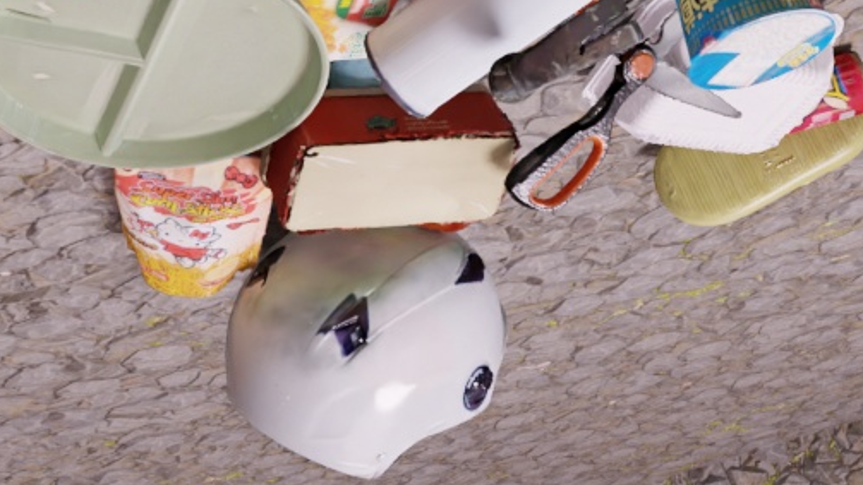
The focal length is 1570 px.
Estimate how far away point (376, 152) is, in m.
1.065
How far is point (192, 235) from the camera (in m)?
1.169
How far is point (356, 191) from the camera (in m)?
1.222
